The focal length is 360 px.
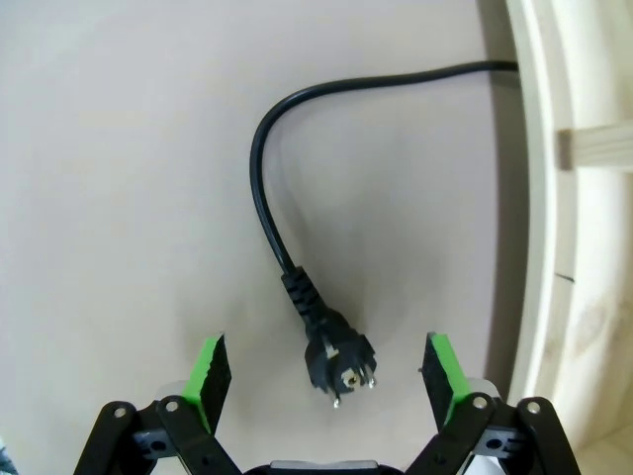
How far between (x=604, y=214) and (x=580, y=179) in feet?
0.082

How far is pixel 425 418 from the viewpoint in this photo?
218 millimetres

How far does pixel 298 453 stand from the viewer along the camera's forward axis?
8.43 inches

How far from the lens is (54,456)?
0.201 meters

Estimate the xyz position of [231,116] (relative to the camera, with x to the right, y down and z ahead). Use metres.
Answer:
(-0.046, -0.070, 0.183)

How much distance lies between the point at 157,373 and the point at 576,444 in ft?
0.878

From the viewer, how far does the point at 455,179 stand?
7.76 inches

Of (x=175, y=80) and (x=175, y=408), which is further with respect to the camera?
(x=175, y=80)

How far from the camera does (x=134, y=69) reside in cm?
17.3

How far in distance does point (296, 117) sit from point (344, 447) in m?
0.211

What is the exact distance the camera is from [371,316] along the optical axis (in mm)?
204

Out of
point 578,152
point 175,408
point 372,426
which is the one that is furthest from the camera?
point 372,426

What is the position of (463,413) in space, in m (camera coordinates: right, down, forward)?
(0.043, 0.049, 0.091)

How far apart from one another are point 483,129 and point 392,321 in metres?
0.129

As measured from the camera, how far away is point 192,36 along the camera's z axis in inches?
6.88

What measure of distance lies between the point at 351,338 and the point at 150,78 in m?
0.181

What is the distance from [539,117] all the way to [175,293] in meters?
0.218

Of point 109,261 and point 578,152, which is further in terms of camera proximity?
point 109,261

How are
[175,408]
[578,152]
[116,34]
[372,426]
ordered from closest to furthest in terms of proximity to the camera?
[175,408]
[578,152]
[116,34]
[372,426]

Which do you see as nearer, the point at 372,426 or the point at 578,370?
the point at 578,370

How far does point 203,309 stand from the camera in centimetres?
19.5

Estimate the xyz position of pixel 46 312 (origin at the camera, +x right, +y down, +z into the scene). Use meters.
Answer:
(-0.178, 0.044, 0.186)

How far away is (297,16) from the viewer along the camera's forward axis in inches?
7.02
